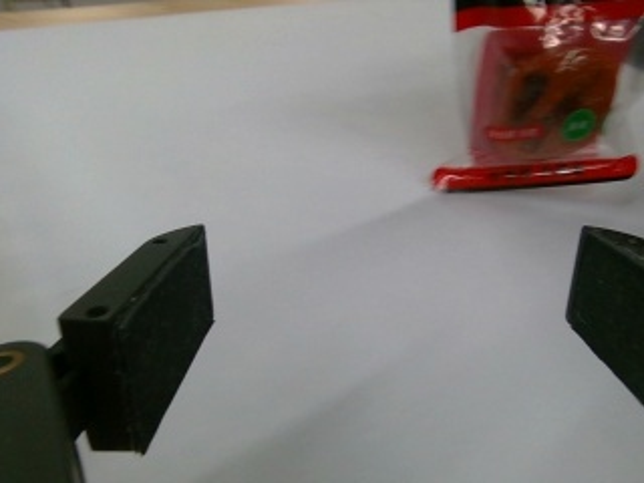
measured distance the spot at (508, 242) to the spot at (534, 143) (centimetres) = 5.6
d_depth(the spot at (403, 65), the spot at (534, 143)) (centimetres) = 12.7
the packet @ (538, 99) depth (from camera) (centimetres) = 20.9
